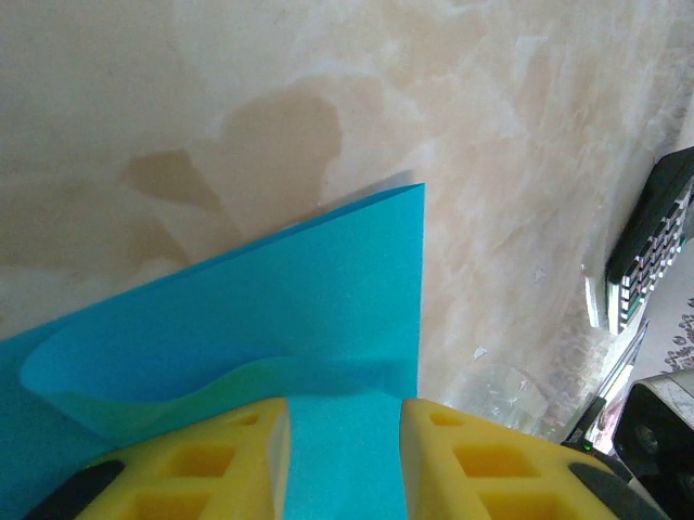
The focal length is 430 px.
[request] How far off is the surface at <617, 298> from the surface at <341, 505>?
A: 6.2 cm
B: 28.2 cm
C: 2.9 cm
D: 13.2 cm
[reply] B
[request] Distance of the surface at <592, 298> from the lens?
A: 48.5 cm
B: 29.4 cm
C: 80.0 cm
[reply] B
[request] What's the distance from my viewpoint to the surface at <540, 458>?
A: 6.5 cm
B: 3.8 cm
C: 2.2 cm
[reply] A
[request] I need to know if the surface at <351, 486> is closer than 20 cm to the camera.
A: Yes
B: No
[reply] A
